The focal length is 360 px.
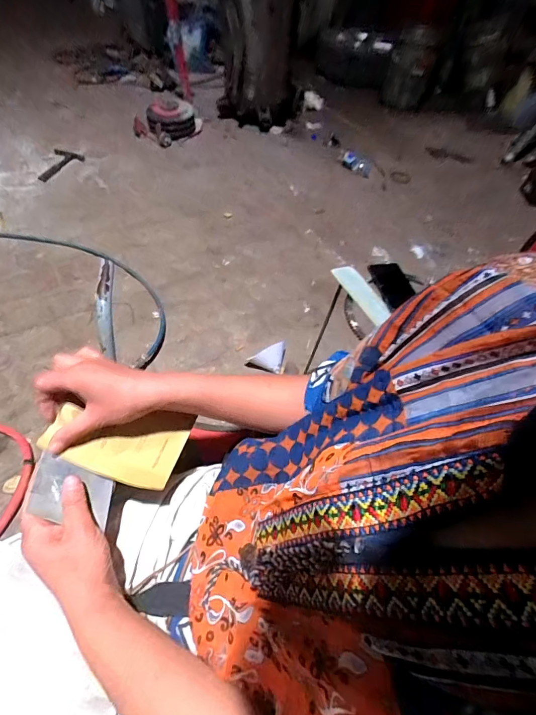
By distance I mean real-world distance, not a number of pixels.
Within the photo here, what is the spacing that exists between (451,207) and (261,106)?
1110mm

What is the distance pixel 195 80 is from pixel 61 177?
3.076ft

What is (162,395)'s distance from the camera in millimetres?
391

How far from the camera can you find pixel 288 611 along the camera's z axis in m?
0.283

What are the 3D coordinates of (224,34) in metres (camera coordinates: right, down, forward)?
(-0.248, -1.841, 2.048)

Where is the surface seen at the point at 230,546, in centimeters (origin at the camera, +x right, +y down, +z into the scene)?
(-3.8, 19.4, 36.9)

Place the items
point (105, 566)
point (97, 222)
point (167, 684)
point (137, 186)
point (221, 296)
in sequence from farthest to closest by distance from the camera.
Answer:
1. point (137, 186)
2. point (97, 222)
3. point (221, 296)
4. point (105, 566)
5. point (167, 684)

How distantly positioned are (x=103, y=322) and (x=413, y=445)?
16.11 inches

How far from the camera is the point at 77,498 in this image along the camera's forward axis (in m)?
0.352

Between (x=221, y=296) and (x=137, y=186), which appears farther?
(x=137, y=186)

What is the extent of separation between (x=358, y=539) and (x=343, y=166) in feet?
5.931

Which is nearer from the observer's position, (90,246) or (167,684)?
(167,684)

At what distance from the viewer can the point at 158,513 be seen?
0.420 m

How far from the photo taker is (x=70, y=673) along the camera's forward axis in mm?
297

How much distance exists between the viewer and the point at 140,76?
2175 mm

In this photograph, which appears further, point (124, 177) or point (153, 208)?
point (124, 177)

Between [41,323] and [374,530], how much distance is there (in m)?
1.199

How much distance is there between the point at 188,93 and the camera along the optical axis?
6.616 ft

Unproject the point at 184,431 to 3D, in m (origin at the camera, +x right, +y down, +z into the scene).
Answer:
(-0.104, 0.092, 0.450)

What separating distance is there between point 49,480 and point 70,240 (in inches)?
48.87

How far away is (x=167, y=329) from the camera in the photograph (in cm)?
115.5

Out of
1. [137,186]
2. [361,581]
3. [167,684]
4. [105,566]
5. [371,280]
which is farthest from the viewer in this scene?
[137,186]

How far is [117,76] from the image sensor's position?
219.7 centimetres
